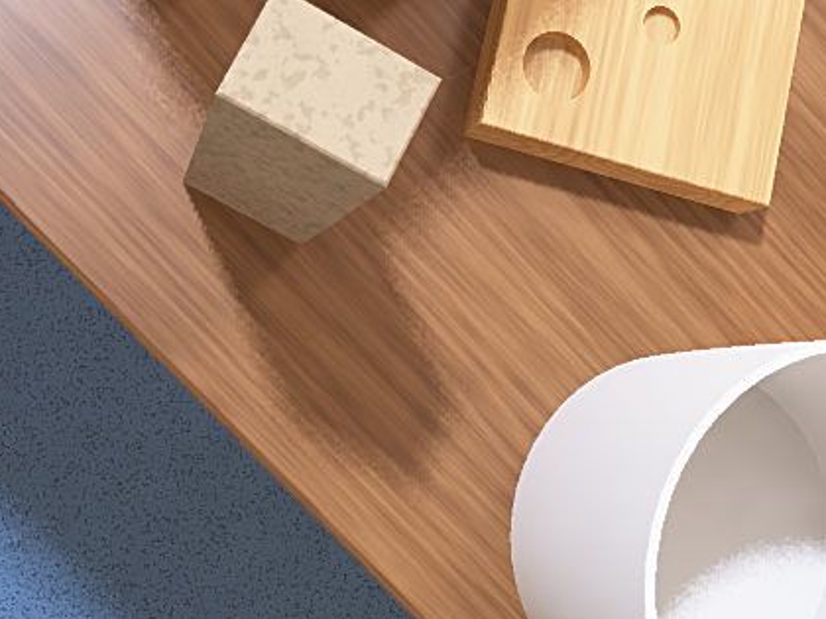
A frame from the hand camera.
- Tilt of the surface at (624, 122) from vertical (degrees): 90 degrees
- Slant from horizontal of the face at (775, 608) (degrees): 0 degrees
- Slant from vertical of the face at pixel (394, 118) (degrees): 90 degrees
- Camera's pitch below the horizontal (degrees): 76 degrees
